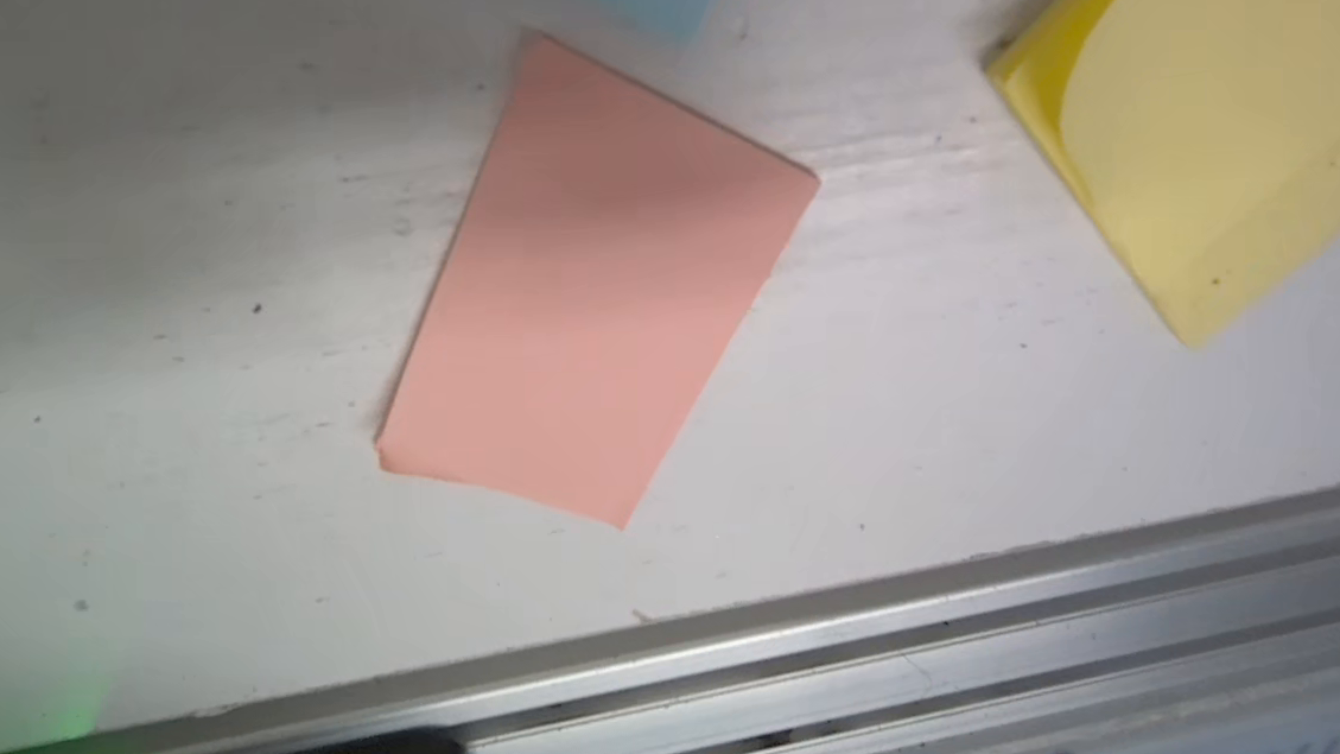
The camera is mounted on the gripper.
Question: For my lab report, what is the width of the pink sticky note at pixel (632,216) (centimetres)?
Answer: 5.1 centimetres.

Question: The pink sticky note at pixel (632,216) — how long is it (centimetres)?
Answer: 7.6 centimetres.

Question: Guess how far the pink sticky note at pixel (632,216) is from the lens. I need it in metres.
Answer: 0.131 metres.

